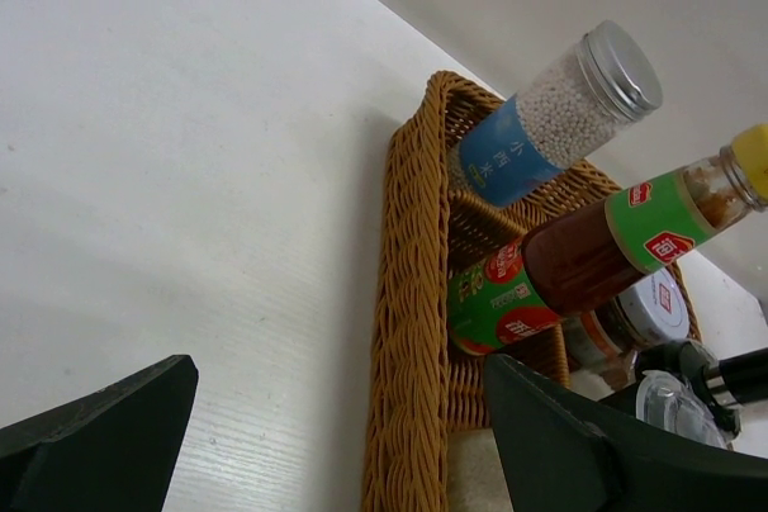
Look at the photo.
Operator: Robot, how far forward along the gripper's pointing direction is the blue-banded jar @ (553,114) from your fingertips, in centimeters? Digits only.
Robot: 18.9
Operator: The blue-banded jar @ (553,114), left of the hand or right of it?
Robot: right
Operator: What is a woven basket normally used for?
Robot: It is used for storing or carrying things.
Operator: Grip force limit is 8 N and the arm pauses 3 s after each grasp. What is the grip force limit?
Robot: The grip force limit is 8 N.
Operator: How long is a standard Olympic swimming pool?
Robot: 50 metres
Operator: Guess how far the yellow-capped bottle @ (591,247) is from the lens. I need it in centimeters. Digits only.
Robot: 23.0
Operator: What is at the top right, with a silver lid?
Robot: A clear jar of small pale beads
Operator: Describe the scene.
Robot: A brown woven basket holding several bottles and jars sits on a white surface. Two dark gripper fingers reach in from the bottom of the picture. The left side of the surface is mostly empty.
